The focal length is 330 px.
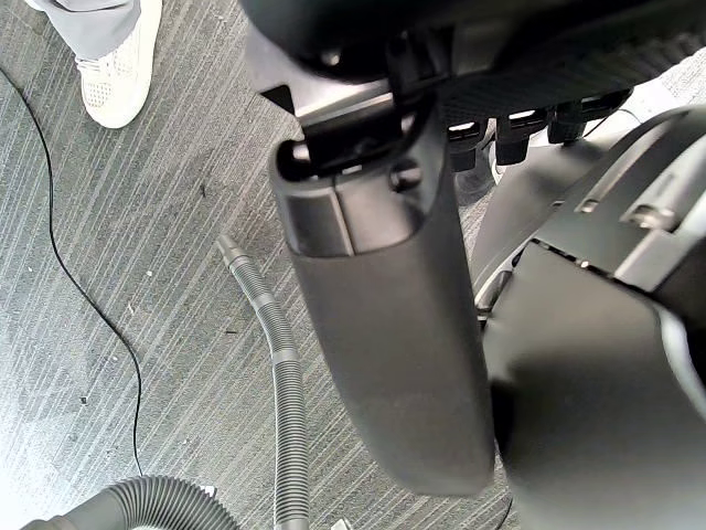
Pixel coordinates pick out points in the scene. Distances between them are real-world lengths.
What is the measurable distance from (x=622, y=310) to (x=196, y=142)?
74.8 centimetres

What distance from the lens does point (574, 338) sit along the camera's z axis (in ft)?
0.221

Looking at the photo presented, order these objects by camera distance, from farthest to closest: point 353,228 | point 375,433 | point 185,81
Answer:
point 185,81 → point 375,433 → point 353,228

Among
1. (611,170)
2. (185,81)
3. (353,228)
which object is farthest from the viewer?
(185,81)

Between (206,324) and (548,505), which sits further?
(206,324)

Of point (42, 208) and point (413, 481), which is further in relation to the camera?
point (42, 208)

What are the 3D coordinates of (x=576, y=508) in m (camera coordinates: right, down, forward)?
(0.041, 0.046, 0.063)

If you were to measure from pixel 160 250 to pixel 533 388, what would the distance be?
774 millimetres

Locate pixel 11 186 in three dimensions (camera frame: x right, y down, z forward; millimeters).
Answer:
(-747, -175, 692)

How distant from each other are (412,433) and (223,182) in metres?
0.694

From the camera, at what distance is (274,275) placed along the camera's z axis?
693 millimetres

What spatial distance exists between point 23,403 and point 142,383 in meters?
0.335

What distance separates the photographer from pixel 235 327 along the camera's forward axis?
27.96 inches

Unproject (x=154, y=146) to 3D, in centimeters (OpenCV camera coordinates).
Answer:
(-41.1, -24.3, 66.1)

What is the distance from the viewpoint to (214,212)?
676 mm

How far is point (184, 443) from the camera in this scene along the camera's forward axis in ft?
2.488

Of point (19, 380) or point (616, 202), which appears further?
point (19, 380)

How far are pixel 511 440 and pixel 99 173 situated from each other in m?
0.860

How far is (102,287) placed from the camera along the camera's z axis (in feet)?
2.354

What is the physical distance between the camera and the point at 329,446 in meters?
0.739

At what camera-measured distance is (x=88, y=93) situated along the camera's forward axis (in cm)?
61.8

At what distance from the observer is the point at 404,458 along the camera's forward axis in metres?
0.070

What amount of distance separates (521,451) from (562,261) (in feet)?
0.145
